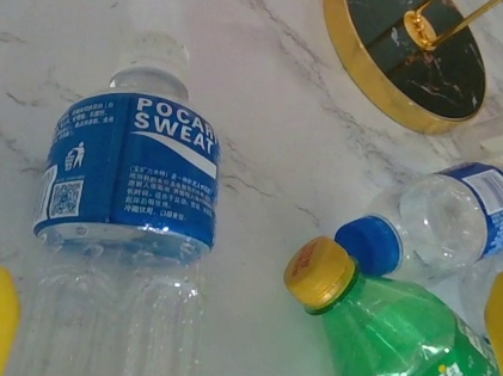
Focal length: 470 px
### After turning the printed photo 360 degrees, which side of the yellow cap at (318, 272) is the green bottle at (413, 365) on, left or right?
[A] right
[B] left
A

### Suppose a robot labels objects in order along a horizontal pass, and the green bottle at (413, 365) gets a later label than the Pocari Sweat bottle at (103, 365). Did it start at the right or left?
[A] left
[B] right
A

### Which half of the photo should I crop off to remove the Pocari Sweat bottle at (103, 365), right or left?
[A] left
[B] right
A

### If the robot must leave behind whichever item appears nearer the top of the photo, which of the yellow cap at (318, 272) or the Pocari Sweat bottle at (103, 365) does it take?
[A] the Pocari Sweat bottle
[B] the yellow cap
A

